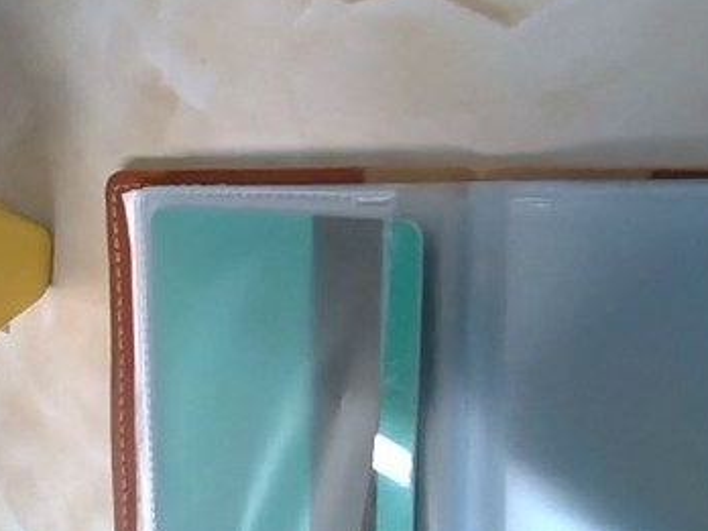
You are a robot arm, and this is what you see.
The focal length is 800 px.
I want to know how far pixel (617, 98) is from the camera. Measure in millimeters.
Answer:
Roughly 112 millimeters.
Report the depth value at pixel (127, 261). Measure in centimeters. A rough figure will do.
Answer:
16 centimeters, roughly.
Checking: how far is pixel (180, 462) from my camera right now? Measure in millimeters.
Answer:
Around 145 millimeters.
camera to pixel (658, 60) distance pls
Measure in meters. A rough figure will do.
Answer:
0.11 meters, roughly.
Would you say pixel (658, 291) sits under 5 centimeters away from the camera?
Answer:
no
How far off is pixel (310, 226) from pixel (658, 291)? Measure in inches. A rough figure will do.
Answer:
I get 2 inches.
